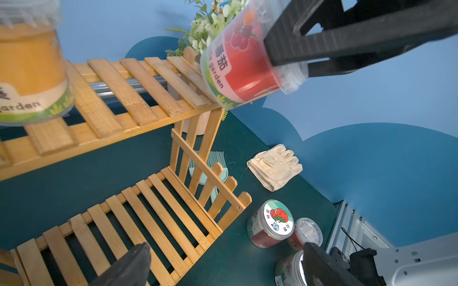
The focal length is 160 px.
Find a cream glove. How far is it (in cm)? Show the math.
Position in the image: (275, 166)
Edge pixels: (264, 151), (287, 181)
Size in pixels = √((287 - 264)² + (181 - 151)²) = 38 px
Actual size ≈ 12.6 cm
Distance = focal length × actual size / size in pixels = 160 × 12.6 / 38 = 53.1 cm
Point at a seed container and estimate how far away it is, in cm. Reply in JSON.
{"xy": [237, 62], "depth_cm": 10.8}
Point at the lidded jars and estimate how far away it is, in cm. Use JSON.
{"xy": [272, 223], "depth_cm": 34.3}
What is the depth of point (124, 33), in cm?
41.2
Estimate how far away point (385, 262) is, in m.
0.29
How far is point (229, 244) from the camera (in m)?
0.37
